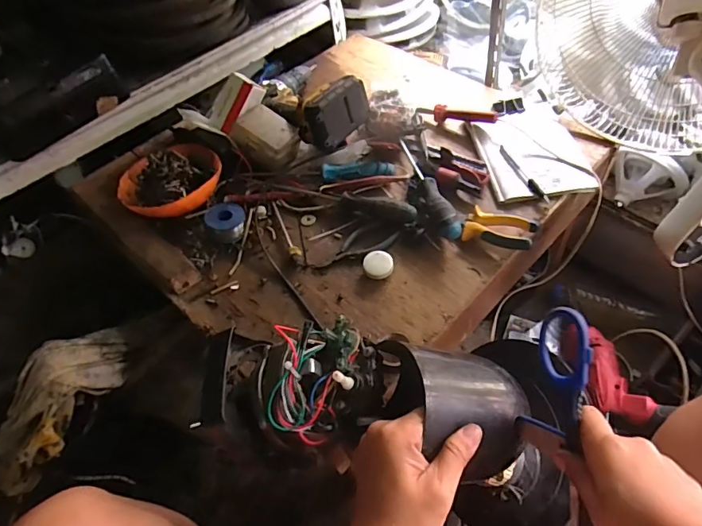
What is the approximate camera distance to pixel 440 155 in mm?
726

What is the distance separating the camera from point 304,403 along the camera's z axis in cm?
37.3

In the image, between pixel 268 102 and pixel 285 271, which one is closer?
pixel 285 271

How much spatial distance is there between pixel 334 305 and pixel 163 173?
304 millimetres

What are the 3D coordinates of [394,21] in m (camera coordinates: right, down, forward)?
(0.104, -0.565, 1.080)

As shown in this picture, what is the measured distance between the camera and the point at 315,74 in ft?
3.073

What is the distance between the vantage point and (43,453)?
62.1 centimetres

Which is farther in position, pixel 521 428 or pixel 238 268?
pixel 238 268

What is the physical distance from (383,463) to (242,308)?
360 millimetres

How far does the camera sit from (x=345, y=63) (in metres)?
0.954

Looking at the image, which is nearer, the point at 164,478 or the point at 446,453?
the point at 446,453

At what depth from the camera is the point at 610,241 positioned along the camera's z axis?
1.008 m

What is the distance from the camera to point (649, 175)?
2.469 ft

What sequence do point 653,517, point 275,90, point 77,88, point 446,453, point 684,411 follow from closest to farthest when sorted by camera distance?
point 653,517 < point 446,453 < point 684,411 < point 77,88 < point 275,90

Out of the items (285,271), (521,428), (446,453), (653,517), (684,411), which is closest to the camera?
(653,517)

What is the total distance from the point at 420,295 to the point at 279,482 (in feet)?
1.445

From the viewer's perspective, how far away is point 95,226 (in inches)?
36.35

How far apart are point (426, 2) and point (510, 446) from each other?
1.083m

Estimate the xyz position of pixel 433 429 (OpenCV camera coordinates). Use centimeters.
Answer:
(5.9, 11.8, 32.6)

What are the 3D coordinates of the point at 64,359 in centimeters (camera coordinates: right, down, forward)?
(-38.0, 12.9, 64.8)

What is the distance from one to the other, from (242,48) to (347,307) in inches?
22.33

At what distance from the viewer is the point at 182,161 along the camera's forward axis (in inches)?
27.03

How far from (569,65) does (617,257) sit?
1.424 feet
